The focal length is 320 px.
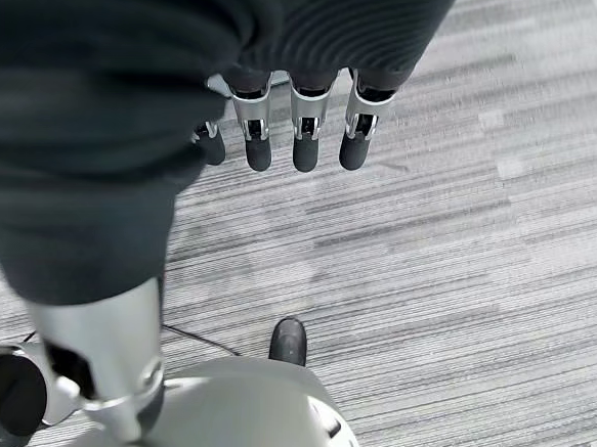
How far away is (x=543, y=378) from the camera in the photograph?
57.4cm

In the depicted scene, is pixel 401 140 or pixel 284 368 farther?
pixel 401 140

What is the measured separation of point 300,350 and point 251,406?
1.437 feet

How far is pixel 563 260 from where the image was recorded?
610 mm

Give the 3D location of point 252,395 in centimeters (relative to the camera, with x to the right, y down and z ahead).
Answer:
(-2.3, 8.6, 15.8)

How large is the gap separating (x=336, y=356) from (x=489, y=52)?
0.69 metres

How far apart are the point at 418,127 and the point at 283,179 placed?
0.29 meters

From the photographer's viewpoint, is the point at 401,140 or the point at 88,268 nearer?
the point at 88,268

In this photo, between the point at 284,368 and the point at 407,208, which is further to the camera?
the point at 407,208

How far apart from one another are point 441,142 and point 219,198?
0.45 metres

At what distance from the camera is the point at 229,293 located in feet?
1.99

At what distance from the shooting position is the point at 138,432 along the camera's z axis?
0.10 m

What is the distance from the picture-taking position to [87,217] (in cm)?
5.4

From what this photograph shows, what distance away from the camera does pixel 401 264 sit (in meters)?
0.61

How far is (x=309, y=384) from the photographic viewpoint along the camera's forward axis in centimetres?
18.8

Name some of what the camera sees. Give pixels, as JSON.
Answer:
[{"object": "grey plank floor", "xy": [481, 227]}]

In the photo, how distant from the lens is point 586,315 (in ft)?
1.94

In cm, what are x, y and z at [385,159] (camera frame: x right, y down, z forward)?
(17.2, -12.8, 65.4)
